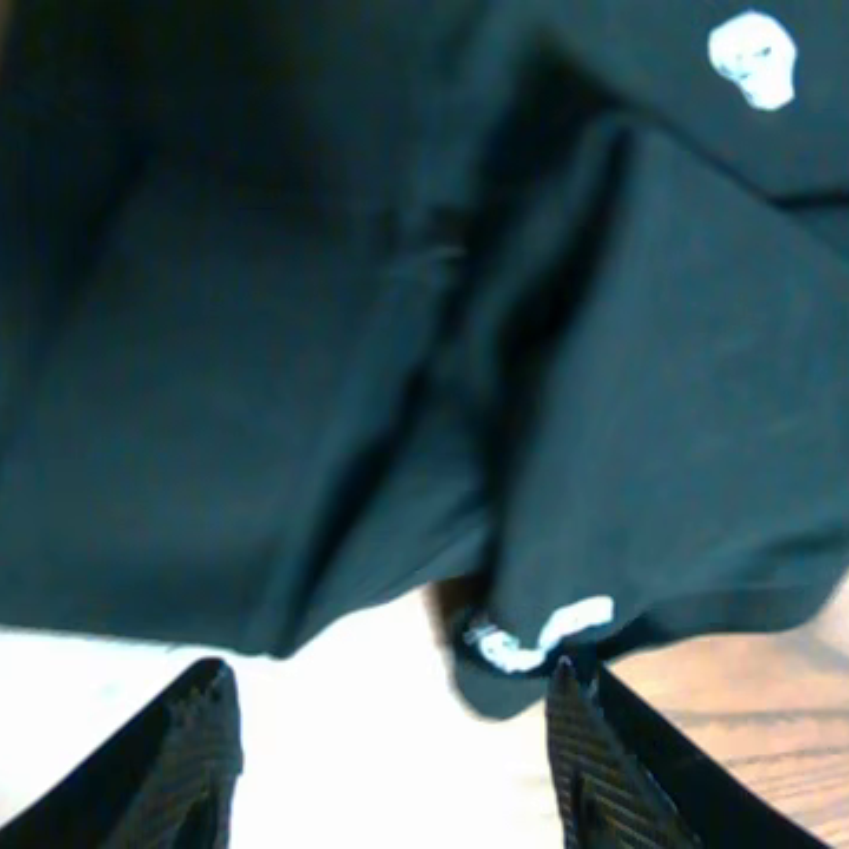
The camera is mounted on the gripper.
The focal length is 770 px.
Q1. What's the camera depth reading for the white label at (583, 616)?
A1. ~19.8 centimeters

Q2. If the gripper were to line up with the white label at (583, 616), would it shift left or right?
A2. right

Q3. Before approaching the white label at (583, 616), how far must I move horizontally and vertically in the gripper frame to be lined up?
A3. right 5.0 centimeters and down 5.9 centimeters

